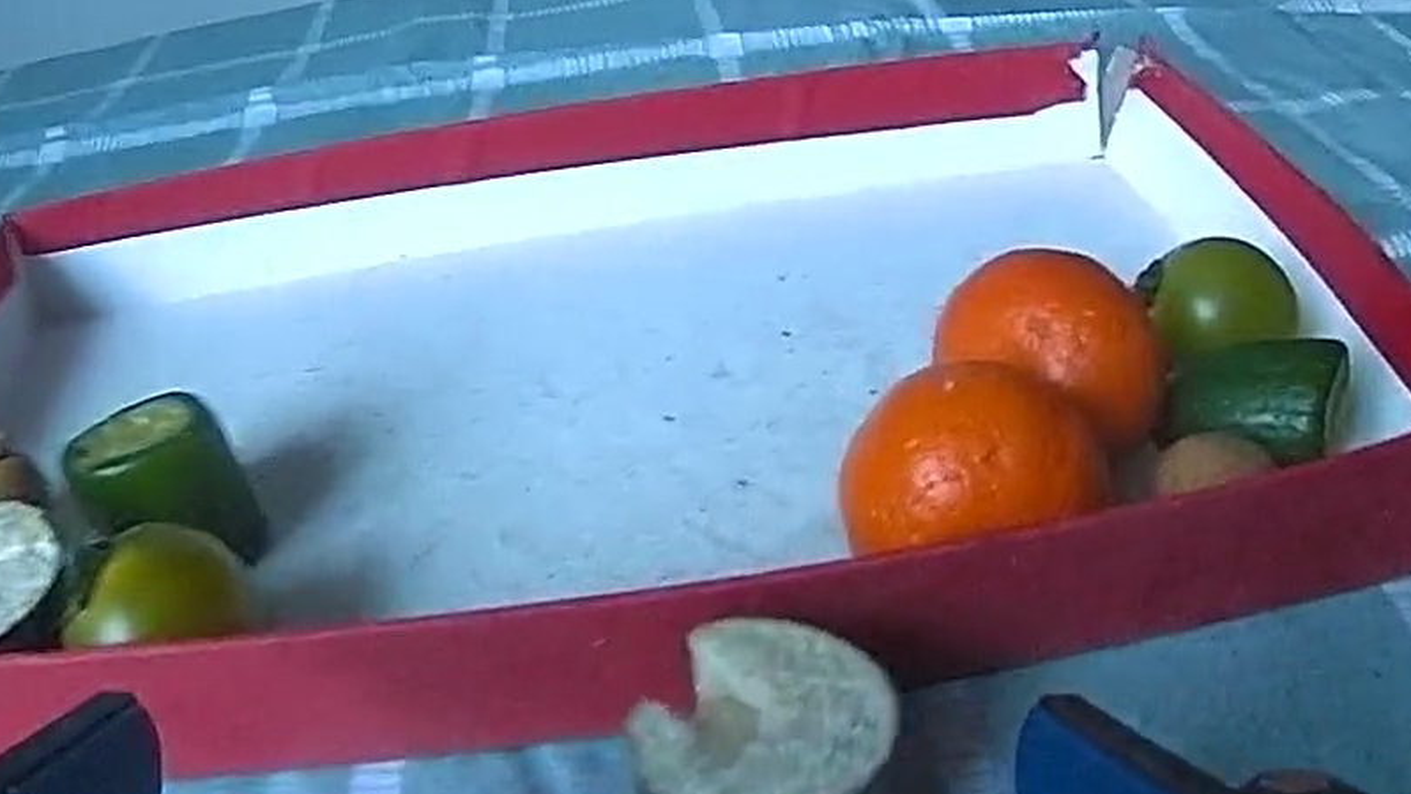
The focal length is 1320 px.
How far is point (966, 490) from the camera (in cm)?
18.9
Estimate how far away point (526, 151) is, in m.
0.35
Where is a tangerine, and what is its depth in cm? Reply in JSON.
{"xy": [969, 450], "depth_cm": 19.0}
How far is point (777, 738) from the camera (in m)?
0.16
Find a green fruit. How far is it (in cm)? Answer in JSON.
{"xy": [165, 586], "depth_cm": 19.9}
